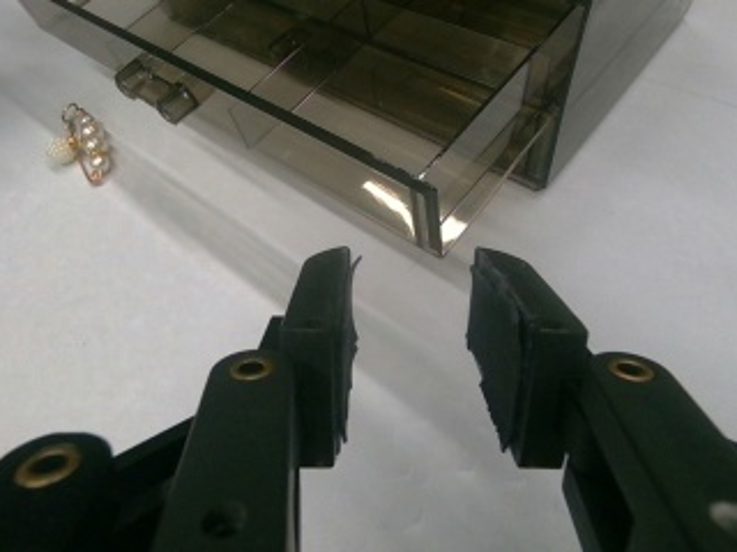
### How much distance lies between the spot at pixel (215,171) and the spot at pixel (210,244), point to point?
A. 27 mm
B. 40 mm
B. 40 mm

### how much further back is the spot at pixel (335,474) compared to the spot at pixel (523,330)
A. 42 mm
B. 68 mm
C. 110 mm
B. 68 mm

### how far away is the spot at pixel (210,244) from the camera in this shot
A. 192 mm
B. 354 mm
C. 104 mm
A. 192 mm

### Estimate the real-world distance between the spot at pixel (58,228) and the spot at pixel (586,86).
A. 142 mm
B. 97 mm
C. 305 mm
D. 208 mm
D. 208 mm

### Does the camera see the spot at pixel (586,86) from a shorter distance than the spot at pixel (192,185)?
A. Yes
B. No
A. Yes

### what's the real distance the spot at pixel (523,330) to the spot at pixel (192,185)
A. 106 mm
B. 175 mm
B. 175 mm

